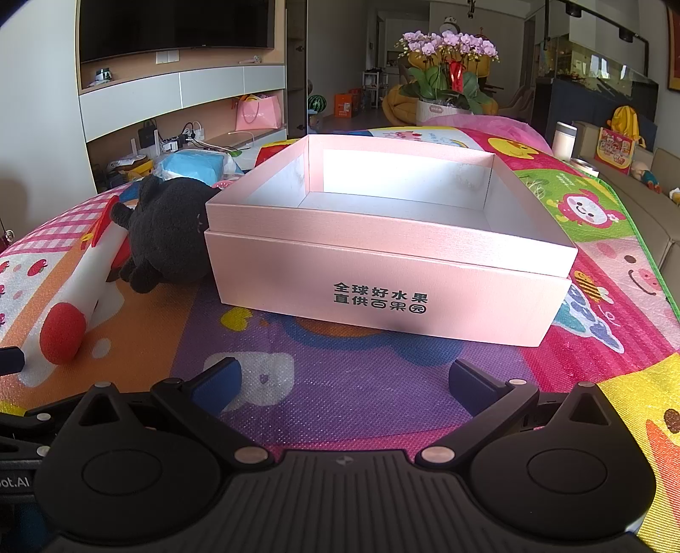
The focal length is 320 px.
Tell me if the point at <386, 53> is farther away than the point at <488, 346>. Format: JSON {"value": true}
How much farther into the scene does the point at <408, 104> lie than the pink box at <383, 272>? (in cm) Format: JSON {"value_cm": 145.4}
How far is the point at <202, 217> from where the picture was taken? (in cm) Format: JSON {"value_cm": 16.7}
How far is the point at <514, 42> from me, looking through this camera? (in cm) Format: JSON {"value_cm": 327.4}
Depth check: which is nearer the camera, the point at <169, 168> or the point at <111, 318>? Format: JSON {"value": "point at <111, 318>"}
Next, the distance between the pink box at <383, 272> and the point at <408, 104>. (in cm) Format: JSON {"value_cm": 183.3}
